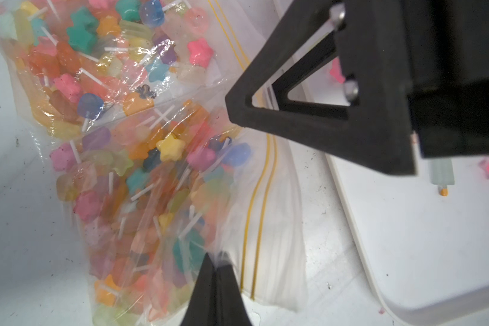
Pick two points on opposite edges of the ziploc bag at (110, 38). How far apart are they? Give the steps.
Actual size: about 19.9 cm
Edge pixels: (10, 76), (208, 2)
Size in pixels = sqrt((208 - 10)^2 + (76 - 2)^2) = 211 px
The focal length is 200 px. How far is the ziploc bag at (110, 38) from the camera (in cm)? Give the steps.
Depth = focal length * actual size / size in pixels = 200 * 19.9 / 211 = 18.9 cm
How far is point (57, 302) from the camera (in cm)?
16.7
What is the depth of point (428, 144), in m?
0.060
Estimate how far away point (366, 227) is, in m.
0.169
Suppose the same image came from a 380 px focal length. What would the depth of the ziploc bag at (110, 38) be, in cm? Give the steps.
Depth = focal length * actual size / size in pixels = 380 * 19.9 / 211 = 35.8 cm
